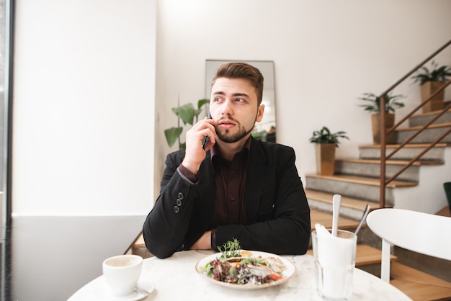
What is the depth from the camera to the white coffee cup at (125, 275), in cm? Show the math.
Edges: (122, 255), (122, 296)
Real size parallel to the image plane: about 9.5 cm
Size in pixels = 296 - 255 = 41 px
Focal length: about 300 px
Distance = focal length * real size / size in pixels = 300 * 9.5 / 41 = 69.5 cm
